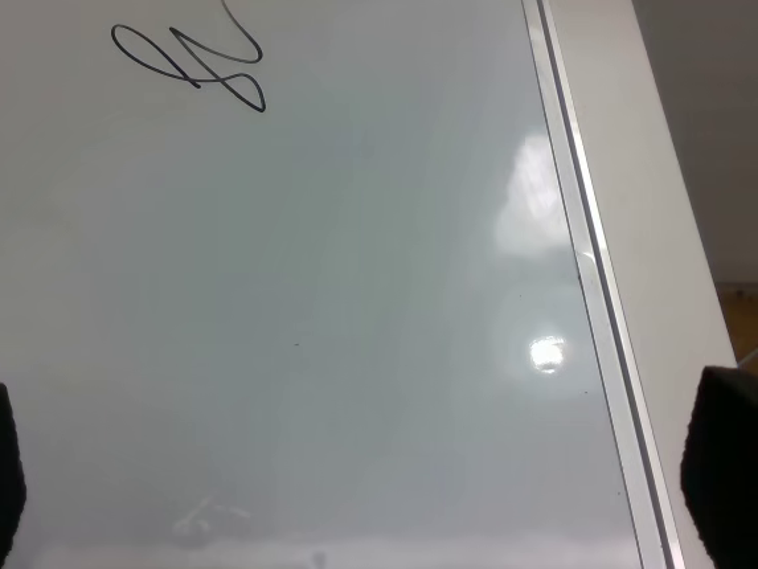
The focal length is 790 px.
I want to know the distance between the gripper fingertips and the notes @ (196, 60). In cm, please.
It's 41.0 cm.

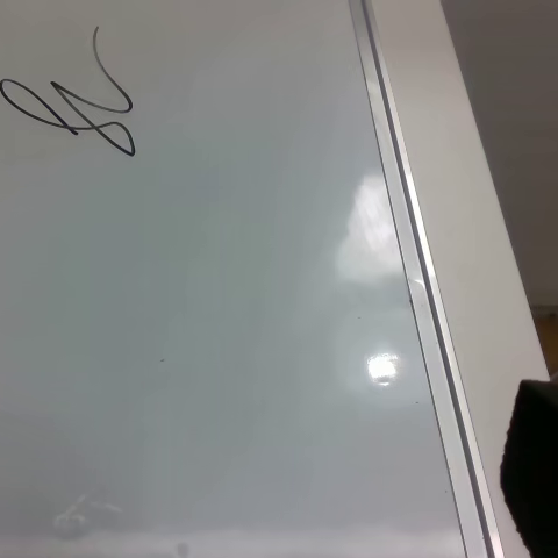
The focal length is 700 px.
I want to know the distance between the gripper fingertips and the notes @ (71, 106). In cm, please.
It's 41.3 cm.

